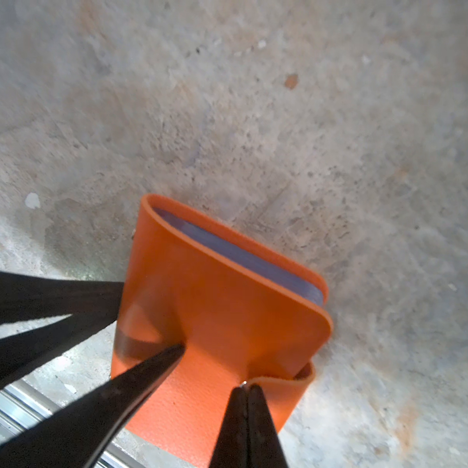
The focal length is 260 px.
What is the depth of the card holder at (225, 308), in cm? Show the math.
Actual size ≈ 7.6 cm
Edges: (122, 301), (304, 392)
Size in the image = √((304 - 122)² + (392 - 301)²) = 203 px
Distance = focal length · actual size / size in the image = 260 · 7.6 / 203 = 9.7 cm
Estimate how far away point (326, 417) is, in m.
0.113
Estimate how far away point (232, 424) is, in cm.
7.5
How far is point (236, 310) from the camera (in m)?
0.088
